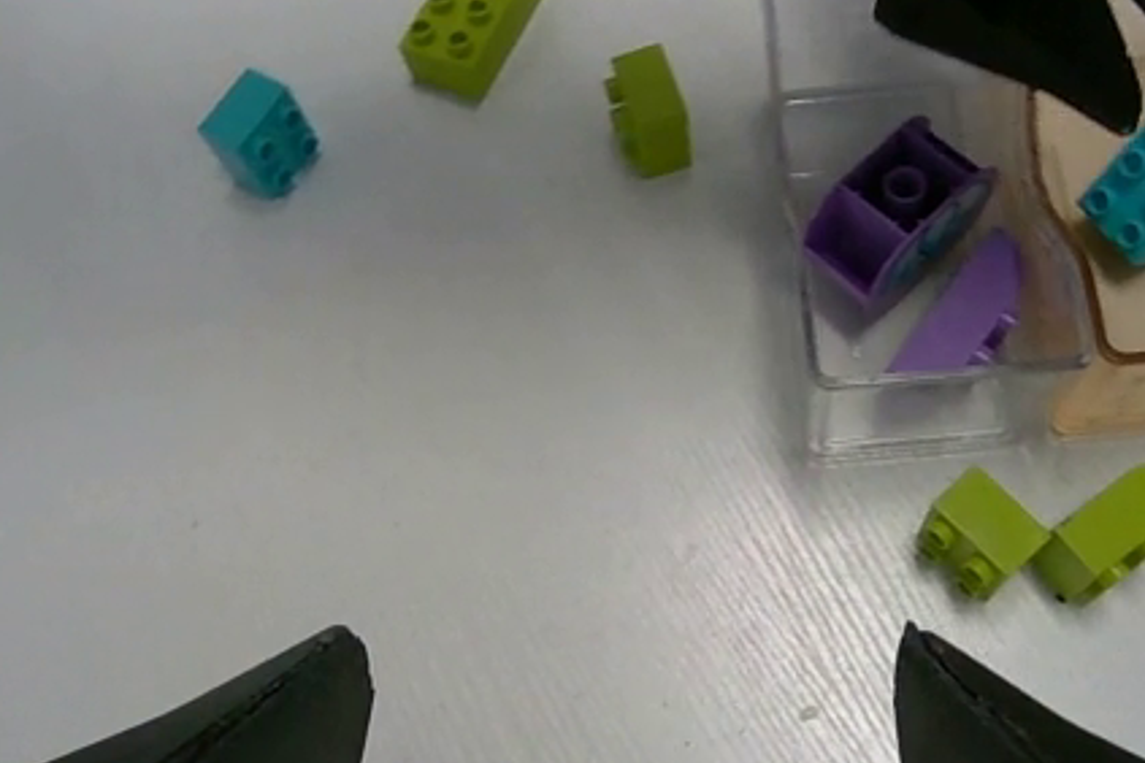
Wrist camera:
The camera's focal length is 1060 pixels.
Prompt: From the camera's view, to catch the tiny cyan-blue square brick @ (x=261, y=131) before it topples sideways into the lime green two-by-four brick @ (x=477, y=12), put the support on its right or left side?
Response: Right.

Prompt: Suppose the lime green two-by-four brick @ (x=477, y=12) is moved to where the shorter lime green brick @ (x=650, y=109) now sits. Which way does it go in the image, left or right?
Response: Right.

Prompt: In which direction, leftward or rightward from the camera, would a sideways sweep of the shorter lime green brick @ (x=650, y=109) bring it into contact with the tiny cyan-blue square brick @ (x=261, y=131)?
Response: Leftward.

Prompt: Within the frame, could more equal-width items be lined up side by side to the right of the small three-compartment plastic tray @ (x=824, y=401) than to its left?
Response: No.

